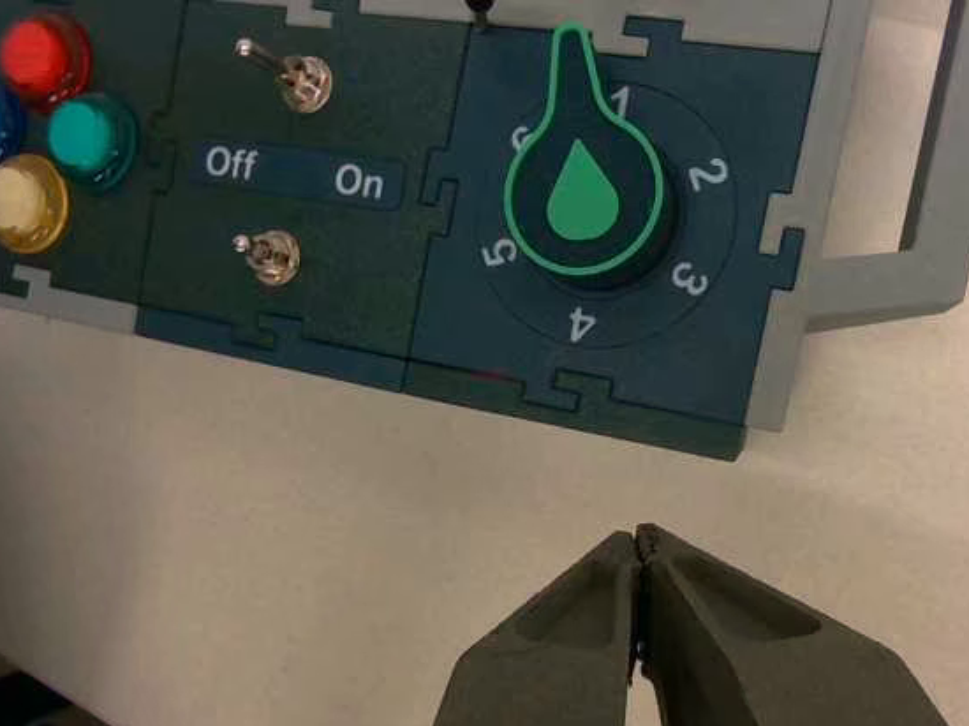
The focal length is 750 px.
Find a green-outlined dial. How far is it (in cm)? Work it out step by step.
Pixel: (585, 194)
Opposite edges: (504, 207), (638, 129)
Apparent span = sqrt((638 - 504)^2 + (207 - 129)^2) = 155 px
Real span: about 3.9 cm
Depth = focal length * real span / apparent span = 750 * 3.9 / 155 = 18.9 cm
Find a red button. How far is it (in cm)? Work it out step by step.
Pixel: (44, 57)
Opposite edges: (5, 79), (89, 37)
Apparent span = sqrt((89 - 5)^2 + (79 - 37)^2) = 94 px
Real span: about 2.9 cm
Depth = focal length * real span / apparent span = 750 * 2.9 / 94 = 23.1 cm
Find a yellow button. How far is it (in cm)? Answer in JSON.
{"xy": [22, 201], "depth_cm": 24.2}
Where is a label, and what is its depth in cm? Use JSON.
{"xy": [296, 175], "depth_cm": 22.8}
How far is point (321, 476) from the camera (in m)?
0.323
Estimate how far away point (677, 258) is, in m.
0.202
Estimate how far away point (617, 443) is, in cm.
29.3
